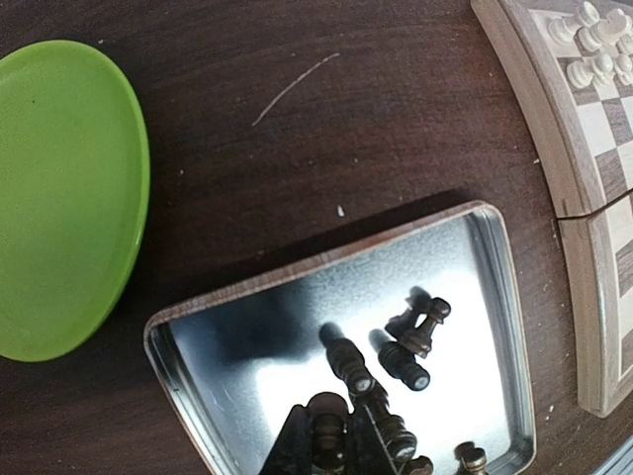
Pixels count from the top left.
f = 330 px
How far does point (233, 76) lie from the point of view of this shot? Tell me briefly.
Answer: I'd say 135 mm.
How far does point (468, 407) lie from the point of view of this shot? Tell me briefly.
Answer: I'd say 157 mm.
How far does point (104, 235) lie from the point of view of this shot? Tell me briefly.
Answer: I'd say 120 mm.
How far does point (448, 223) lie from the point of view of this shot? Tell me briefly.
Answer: I'd say 151 mm.
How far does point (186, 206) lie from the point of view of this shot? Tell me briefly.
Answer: I'd say 133 mm.
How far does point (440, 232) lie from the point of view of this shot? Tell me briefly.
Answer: I'd say 151 mm.
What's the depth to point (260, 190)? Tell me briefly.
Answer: 138 mm or so.
